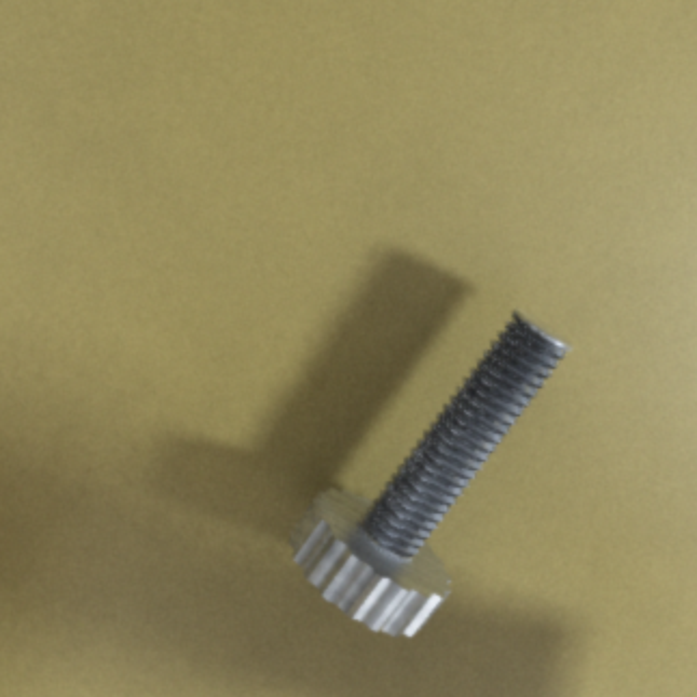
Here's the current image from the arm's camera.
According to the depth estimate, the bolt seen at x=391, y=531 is 8 cm from the camera.
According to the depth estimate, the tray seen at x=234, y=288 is 8 cm from the camera.
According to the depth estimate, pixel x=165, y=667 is 10 cm from the camera.
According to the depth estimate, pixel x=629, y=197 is 8 cm from the camera.
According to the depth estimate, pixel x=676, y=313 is 9 cm from the camera.
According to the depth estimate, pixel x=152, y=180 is 8 cm from the camera.
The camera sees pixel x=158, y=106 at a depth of 8 cm.
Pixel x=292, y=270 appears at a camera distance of 8 cm.
